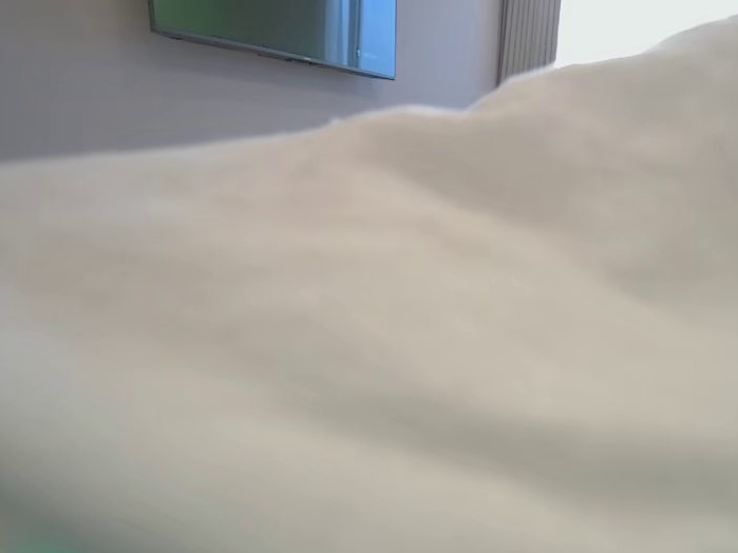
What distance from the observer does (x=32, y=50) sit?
4.481 feet

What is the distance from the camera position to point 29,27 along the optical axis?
1.35 meters

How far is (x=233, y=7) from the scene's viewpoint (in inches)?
66.97

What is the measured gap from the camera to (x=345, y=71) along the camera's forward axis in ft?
7.14

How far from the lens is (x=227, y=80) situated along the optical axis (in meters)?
1.82

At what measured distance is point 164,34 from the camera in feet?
5.12

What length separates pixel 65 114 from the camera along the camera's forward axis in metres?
1.45

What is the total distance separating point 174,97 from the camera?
1680 mm
